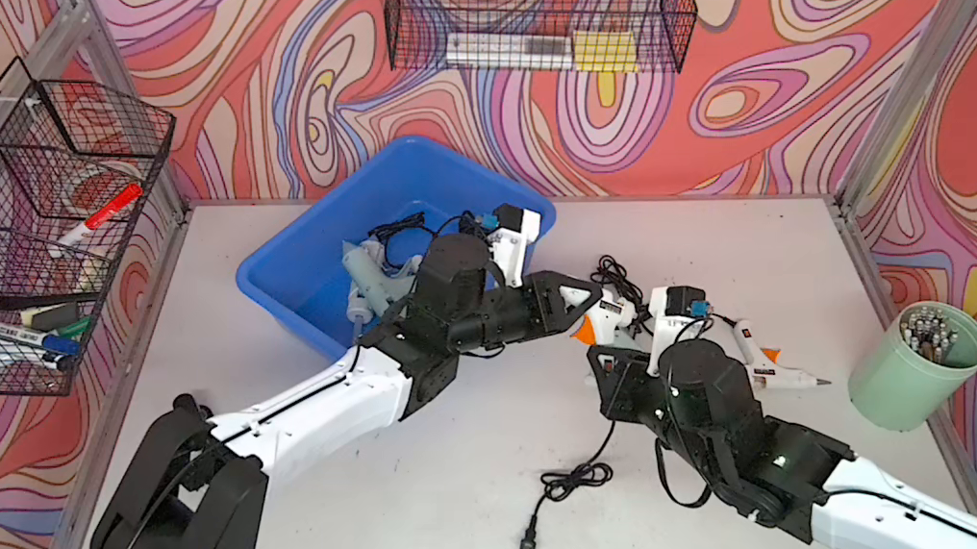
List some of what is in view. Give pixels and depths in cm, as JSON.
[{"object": "white box in basket", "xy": [526, 50], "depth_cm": 84.8}]
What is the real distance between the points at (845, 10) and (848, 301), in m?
0.44
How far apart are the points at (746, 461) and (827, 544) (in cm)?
8.1
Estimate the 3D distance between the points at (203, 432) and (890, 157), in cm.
113.3
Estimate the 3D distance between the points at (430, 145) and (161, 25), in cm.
42.5
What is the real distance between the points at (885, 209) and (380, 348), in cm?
95.6
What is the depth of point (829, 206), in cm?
124.7
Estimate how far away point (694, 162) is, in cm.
121.4
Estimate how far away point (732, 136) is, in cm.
117.2
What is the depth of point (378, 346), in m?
0.63
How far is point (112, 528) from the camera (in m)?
0.47
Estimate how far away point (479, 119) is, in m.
1.15
